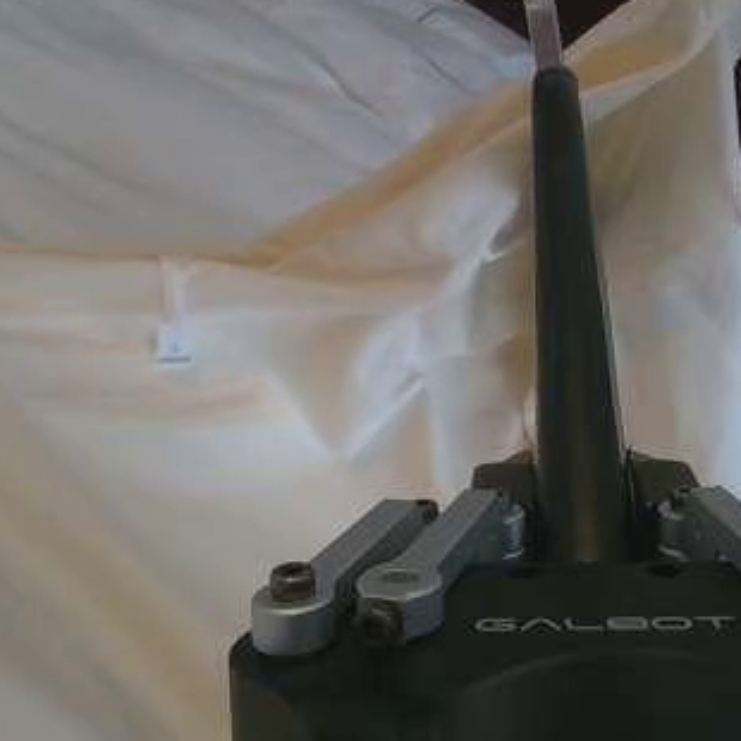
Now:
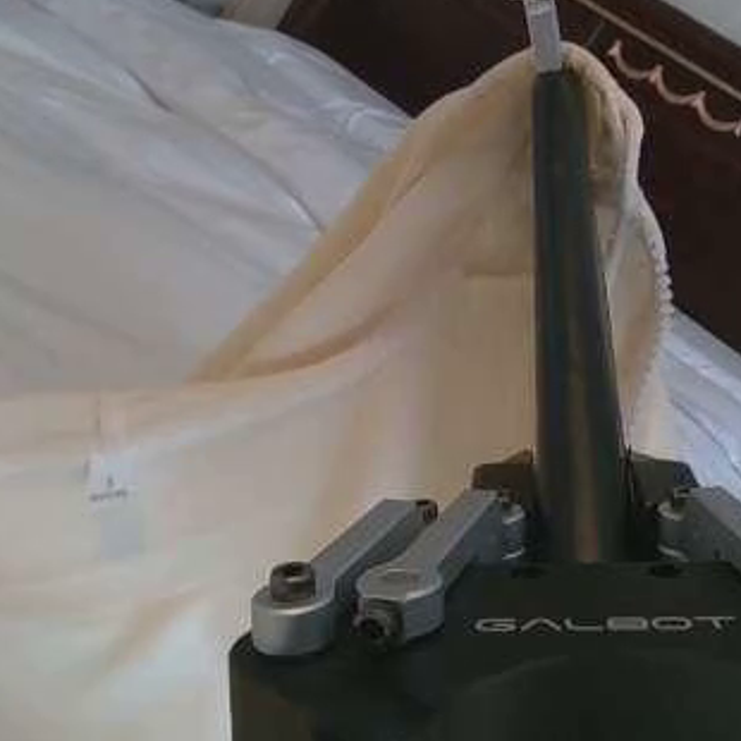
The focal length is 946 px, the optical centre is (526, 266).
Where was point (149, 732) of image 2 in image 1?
[229, 504]
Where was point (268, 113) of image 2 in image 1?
out of view
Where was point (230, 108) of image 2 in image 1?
out of view
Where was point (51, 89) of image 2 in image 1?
out of view
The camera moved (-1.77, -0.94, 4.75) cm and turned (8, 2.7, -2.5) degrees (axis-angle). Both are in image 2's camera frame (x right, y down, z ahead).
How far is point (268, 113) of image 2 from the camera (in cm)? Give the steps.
Same point in image 1: out of view, so can't triangulate
Estimated depth ≈ 117.1 cm
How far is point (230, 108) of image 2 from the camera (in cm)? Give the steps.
Same point in image 1: out of view, so can't triangulate
Estimated depth ≈ 114.8 cm
